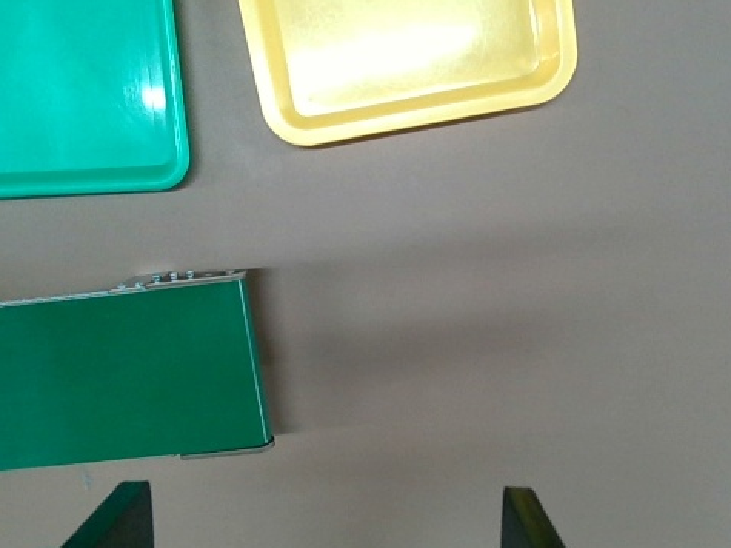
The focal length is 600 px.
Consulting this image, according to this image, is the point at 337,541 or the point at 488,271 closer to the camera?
the point at 488,271

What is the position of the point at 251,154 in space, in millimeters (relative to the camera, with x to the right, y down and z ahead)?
(-102, -107, 536)

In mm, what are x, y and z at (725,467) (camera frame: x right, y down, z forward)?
(361, 194, 585)

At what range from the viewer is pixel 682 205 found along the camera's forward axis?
53.4 cm

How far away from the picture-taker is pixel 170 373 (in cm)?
50.7

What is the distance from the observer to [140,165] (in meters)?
0.54

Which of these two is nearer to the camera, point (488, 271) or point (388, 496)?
point (488, 271)

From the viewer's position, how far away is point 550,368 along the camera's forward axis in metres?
0.57

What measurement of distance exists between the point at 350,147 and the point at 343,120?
27mm

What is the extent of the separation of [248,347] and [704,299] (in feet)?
1.38

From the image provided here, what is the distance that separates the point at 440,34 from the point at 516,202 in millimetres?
160

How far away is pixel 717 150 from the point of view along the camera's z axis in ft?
1.72

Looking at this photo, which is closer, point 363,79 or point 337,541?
point 363,79

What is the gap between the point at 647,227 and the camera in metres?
0.54

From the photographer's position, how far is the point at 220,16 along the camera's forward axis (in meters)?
0.51

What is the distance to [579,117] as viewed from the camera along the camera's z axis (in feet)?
1.71

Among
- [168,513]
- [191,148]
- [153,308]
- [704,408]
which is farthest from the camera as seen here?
[168,513]

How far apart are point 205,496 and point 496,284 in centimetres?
36.4

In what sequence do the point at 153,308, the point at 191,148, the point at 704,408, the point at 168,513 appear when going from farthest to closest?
1. the point at 168,513
2. the point at 704,408
3. the point at 191,148
4. the point at 153,308

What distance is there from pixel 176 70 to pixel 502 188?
0.986 ft

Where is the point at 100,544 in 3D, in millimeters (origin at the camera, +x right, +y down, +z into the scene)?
(-54, 56, 121)

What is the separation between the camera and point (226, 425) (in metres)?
0.52

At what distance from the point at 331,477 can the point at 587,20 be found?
0.49m
